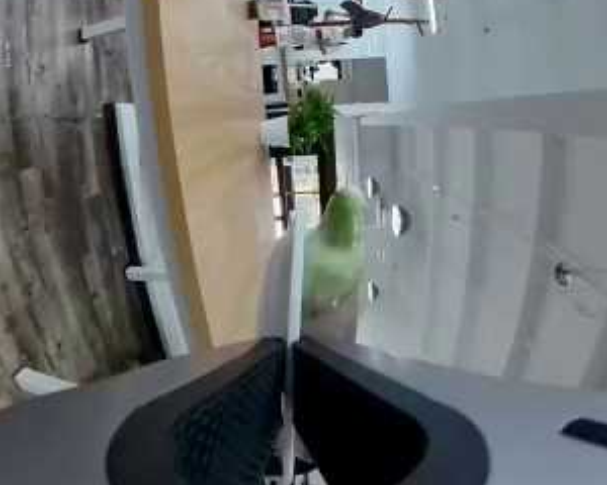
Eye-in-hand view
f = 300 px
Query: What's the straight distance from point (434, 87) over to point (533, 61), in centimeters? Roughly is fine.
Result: 272 centimeters
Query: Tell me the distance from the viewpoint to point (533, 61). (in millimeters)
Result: 2797 millimeters
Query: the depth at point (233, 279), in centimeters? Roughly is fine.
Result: 60 centimeters
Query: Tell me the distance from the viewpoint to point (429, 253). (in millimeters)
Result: 6771 millimeters
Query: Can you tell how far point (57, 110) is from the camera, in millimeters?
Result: 795 millimeters
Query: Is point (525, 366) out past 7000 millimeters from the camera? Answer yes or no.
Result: No
